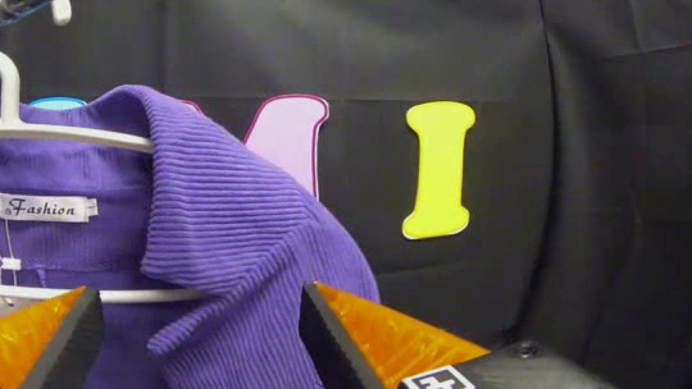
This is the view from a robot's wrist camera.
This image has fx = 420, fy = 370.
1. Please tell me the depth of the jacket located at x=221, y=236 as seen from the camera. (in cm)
17.9 centimetres
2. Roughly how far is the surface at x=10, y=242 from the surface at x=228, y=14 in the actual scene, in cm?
60.3 centimetres
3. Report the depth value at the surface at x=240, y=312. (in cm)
19.3 centimetres
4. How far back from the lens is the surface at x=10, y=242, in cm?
16.1 centimetres
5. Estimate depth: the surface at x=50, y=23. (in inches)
20.4 inches
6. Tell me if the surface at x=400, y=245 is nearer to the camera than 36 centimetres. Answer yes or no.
no
